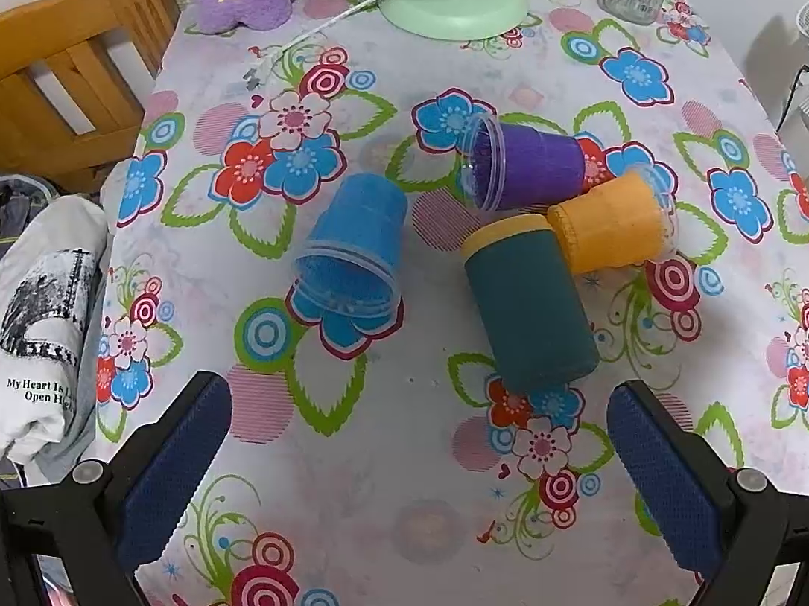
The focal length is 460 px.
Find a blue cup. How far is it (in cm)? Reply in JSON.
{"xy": [351, 248], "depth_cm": 27.2}
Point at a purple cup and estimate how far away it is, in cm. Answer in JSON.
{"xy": [513, 164], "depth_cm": 30.7}
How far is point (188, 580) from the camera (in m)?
0.235
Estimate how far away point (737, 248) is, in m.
0.344
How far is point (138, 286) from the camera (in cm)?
33.8
